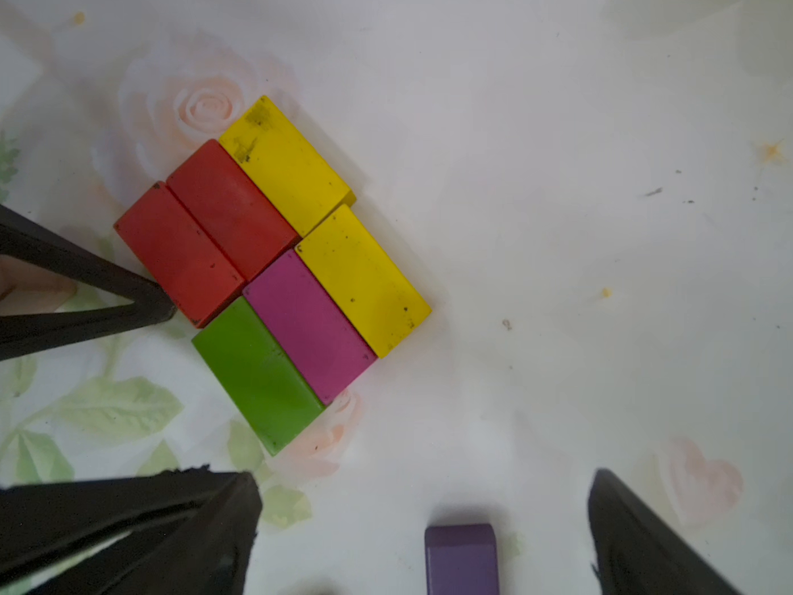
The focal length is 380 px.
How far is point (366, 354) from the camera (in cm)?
16.5
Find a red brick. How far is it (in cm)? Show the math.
Position in the image: (178, 252)
Endpoints: (136, 202), (224, 307)
Apparent span = √((224 - 136)² + (307 - 202)²) = 137 px
Physical span ≈ 6.2 cm
Distance = focal length × physical span / apparent span = 380 × 6.2 / 137 = 17.2 cm
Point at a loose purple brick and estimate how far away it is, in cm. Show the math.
Position in the image: (462, 556)
Endpoints: (425, 561), (497, 558)
Apparent span = √((497 - 425)² + (561 - 558)²) = 72 px
Physical span ≈ 3.0 cm
Distance = focal length × physical span / apparent span = 380 × 3.0 / 72 = 15.8 cm
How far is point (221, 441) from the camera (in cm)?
17.8
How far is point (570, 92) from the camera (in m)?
0.19
